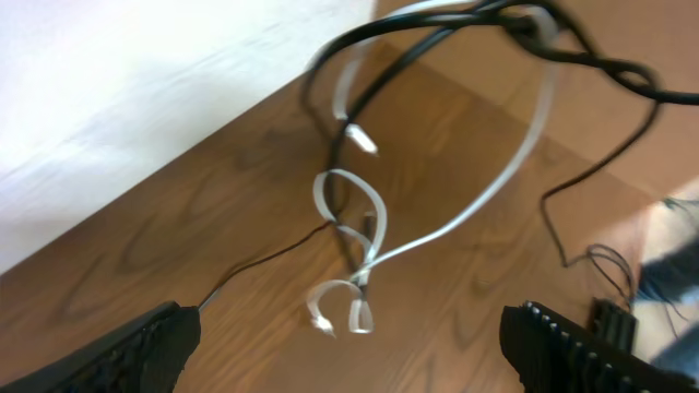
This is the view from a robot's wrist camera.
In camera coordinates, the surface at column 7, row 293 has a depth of 46 cm.
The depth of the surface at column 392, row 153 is 73 cm.
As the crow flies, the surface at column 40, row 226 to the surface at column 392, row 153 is 58 cm.
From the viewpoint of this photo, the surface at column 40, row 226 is 48 cm away.
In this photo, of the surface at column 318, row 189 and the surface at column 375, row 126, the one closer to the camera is the surface at column 318, row 189.
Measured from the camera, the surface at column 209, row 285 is 52 cm away.
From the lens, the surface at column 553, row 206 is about 73 cm away.
